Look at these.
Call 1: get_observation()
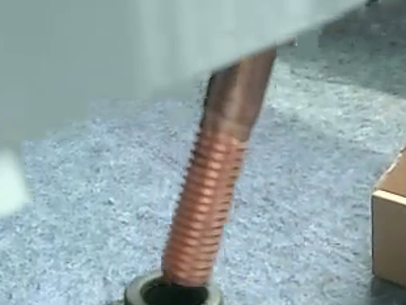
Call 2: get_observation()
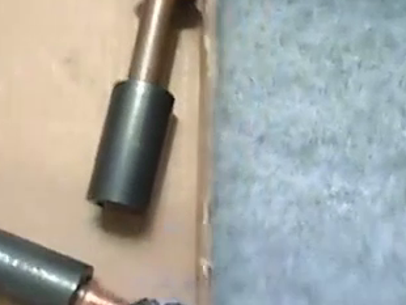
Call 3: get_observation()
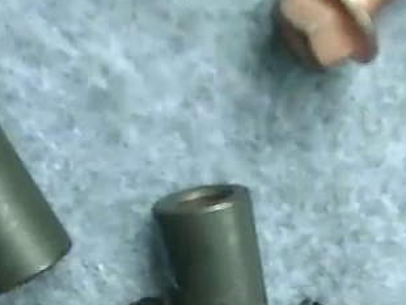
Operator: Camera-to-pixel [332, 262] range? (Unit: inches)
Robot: 4.5 in
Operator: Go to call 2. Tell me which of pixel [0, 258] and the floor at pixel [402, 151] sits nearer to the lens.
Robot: Pixel [0, 258]
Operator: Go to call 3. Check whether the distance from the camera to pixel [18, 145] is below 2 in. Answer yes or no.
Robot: No
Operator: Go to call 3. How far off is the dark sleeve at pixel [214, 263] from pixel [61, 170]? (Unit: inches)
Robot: 1.4 in
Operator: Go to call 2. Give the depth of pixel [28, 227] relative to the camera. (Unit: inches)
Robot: 6.6 in
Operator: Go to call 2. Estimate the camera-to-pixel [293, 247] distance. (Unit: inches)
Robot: 6.5 in
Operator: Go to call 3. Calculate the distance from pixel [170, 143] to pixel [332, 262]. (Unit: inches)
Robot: 1.6 in
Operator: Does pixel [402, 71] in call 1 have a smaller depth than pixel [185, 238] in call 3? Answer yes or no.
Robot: No
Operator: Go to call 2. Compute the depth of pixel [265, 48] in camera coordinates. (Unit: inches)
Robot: 7.1 in
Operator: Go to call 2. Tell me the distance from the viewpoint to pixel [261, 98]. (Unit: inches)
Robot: 6.9 in
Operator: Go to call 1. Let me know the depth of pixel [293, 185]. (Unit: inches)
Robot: 13.7 in
